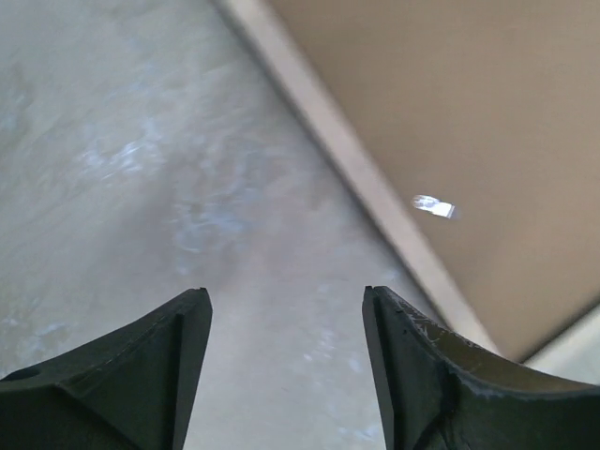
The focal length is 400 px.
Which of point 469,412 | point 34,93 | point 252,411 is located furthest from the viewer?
point 252,411

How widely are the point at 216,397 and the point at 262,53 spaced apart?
0.19m

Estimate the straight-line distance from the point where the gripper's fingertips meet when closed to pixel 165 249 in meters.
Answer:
0.10

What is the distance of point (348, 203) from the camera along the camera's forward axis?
0.22m

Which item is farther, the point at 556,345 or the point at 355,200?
the point at 556,345

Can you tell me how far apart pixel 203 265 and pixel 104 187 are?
0.07 meters

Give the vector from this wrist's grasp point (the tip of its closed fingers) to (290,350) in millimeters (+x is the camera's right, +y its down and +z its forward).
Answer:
(-2, 46, 84)

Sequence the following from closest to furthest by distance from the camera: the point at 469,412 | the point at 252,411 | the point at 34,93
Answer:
1. the point at 469,412
2. the point at 34,93
3. the point at 252,411

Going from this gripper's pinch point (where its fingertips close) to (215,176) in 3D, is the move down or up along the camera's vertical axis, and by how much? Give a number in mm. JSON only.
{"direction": "up", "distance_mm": 52}

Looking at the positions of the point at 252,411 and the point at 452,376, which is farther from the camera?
the point at 252,411

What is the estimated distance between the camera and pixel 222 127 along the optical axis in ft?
0.69

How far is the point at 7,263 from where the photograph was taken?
209mm

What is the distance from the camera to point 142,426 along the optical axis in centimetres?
9.0

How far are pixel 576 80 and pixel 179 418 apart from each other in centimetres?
26.5

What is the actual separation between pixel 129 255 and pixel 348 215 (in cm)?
12.0

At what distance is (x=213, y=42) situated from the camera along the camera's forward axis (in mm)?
205

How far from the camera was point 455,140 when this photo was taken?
8.91 inches

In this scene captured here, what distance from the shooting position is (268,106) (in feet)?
0.70

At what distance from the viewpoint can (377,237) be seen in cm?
22.9

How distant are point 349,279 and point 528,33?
172 mm

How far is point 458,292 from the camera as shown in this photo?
24.0cm

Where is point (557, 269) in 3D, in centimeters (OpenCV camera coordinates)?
(16.1, 2.8, 24.6)

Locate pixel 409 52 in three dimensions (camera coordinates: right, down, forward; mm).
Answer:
(59, -93, 217)

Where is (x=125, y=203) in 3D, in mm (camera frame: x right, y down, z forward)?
(-91, -11, 211)

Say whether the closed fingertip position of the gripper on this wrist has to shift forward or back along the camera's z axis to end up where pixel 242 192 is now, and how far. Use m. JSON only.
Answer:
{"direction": "forward", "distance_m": 0.069}

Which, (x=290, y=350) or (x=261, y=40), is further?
(x=290, y=350)

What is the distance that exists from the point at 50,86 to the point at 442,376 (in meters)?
0.22
